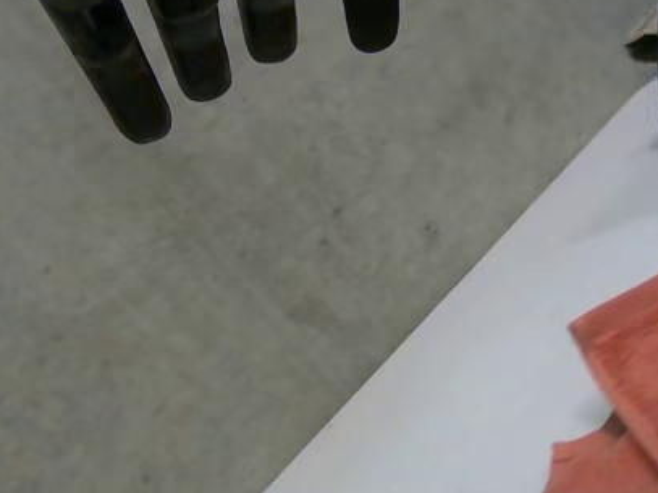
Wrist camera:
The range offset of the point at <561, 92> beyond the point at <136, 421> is 0.224 meters.
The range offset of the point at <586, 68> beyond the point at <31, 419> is 0.272 meters.
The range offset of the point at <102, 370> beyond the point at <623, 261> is 0.147 meters.
